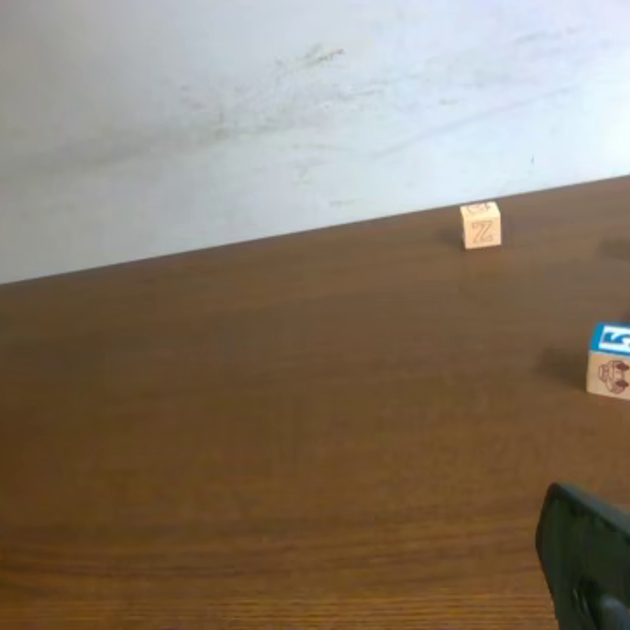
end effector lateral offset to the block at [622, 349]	Right by 19 cm
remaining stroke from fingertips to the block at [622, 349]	19 cm
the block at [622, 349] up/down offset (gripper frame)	Down by 8 cm
